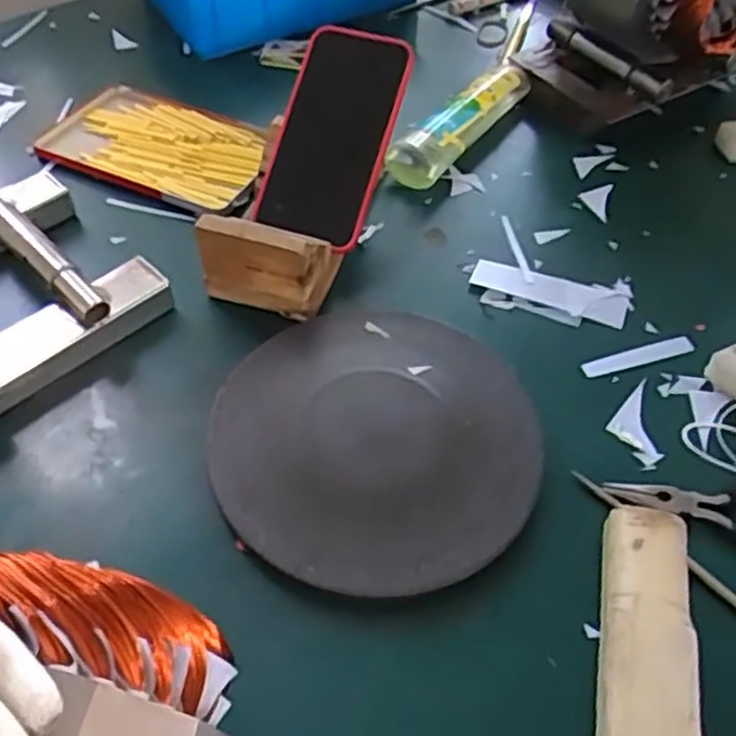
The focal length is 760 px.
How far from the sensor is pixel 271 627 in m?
0.40

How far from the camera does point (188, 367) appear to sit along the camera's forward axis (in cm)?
50.7

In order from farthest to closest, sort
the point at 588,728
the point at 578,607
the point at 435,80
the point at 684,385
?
the point at 435,80 → the point at 684,385 → the point at 578,607 → the point at 588,728

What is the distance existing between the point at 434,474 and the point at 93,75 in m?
0.59

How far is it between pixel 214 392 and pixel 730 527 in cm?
31.0

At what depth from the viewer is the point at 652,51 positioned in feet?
2.17

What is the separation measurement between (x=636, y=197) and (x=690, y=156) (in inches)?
3.41

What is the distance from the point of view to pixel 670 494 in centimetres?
44.3

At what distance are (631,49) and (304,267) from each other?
1.279 ft

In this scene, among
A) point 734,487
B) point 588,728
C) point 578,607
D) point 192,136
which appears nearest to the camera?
point 588,728

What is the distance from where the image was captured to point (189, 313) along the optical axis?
0.54 m

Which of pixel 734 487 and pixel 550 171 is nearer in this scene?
pixel 734 487

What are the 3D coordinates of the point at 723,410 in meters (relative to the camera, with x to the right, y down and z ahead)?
(0.222, 0.026, 0.483)

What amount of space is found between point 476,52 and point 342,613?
2.001ft

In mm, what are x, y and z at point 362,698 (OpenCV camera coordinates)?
(-3, 160, 378)

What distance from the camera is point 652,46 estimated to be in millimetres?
653

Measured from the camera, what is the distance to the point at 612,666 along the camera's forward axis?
0.36 m

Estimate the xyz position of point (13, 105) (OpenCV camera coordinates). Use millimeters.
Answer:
(-327, -242, 677)

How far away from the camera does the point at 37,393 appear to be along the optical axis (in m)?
0.49

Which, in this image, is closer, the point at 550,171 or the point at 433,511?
the point at 433,511

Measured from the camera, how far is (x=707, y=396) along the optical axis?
1.627ft

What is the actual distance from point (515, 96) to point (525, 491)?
1.364 feet

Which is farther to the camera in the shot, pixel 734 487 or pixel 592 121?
pixel 592 121
